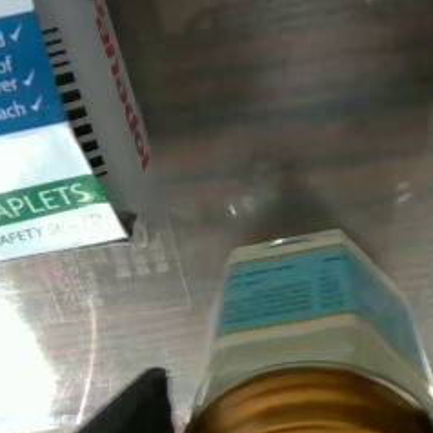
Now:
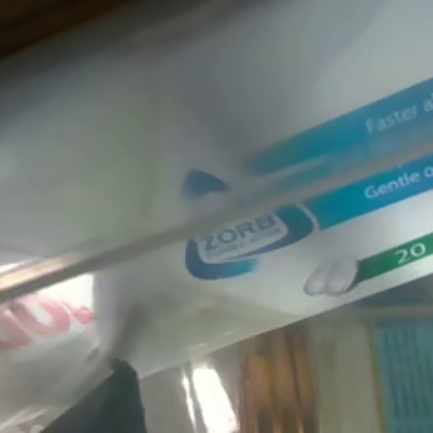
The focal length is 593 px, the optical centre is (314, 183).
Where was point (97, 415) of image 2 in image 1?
on the gripper
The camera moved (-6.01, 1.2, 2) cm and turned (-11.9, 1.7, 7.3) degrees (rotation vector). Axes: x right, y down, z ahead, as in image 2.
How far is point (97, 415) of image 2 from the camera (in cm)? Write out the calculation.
In image 1: it moves with the camera, so can't triangulate
Estimated depth ≈ 7.5 cm
